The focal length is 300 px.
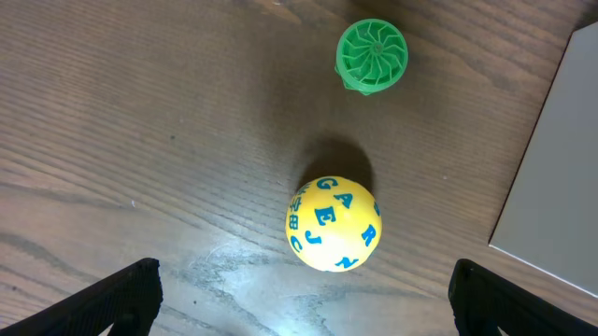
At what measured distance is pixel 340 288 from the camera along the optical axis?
0.250 m

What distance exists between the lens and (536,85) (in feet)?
0.807

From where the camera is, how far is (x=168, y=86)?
0.239 metres

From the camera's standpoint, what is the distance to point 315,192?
0.640 ft

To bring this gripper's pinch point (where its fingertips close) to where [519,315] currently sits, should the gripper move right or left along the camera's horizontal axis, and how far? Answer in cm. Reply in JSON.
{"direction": "right", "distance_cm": 4.8}

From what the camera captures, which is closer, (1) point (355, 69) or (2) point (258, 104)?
(1) point (355, 69)

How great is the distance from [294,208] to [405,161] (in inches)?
4.16

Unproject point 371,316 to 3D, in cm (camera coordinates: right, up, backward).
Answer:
(5.9, -12.4, -25.2)

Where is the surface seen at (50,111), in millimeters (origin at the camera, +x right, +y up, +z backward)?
(-199, 45, -238)

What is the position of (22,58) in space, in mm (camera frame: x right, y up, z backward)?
(-218, 86, -236)

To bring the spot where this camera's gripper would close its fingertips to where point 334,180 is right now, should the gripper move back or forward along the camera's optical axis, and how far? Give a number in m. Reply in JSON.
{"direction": "forward", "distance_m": 0.107}

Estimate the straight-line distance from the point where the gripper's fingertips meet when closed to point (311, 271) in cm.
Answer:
16.2

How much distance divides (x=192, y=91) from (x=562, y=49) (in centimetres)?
30.1

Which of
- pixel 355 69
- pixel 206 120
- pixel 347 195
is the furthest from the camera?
pixel 206 120

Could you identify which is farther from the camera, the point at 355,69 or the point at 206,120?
the point at 206,120

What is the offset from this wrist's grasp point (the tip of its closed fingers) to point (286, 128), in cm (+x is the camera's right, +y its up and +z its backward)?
(-1.1, 6.6, -14.8)

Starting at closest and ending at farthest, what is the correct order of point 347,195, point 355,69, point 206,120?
point 347,195 → point 355,69 → point 206,120

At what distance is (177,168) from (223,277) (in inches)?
3.79

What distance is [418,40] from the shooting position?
242 mm

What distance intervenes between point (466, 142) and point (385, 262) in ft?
0.391

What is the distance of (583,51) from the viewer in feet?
0.751

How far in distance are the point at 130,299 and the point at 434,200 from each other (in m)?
0.229

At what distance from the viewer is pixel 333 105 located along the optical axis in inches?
9.56

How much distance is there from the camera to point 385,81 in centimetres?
21.8

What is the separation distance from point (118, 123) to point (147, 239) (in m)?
0.096

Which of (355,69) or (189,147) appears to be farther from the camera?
(189,147)

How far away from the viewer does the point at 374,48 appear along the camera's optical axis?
21.6 centimetres
